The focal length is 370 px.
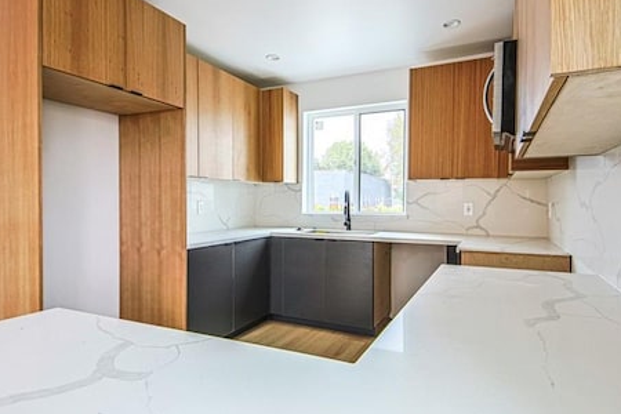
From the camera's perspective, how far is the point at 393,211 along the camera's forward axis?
3.58 meters

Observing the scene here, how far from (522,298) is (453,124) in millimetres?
2032

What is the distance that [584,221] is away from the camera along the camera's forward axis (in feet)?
5.57

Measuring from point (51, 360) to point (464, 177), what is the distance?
9.18ft

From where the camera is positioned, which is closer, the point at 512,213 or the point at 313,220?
the point at 512,213

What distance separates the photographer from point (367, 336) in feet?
10.3

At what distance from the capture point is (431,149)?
9.73ft

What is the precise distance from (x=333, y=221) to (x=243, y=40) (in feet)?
6.28

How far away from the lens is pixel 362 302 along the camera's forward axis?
3.10 m

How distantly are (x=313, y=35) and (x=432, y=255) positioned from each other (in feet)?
7.04

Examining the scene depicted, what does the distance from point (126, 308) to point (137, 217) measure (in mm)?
641

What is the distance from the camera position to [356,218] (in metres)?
3.72

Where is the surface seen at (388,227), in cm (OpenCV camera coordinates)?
(76, 19, 355)

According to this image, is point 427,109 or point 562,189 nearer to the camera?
point 562,189

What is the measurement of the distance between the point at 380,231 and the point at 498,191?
3.61 ft

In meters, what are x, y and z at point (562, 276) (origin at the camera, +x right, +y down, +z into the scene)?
(0.98, 0.27, 1.40)

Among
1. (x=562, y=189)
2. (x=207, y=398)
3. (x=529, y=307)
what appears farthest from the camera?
(x=562, y=189)

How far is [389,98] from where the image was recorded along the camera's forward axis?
3486 millimetres

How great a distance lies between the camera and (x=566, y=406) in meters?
0.55

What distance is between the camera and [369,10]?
2337 millimetres

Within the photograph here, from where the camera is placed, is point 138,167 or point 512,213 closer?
point 138,167

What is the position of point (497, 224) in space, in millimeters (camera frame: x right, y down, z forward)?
(1590, 141, 3071)

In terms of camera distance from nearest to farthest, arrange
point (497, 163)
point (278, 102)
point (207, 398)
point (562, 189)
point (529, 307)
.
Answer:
point (207, 398) → point (529, 307) → point (562, 189) → point (497, 163) → point (278, 102)
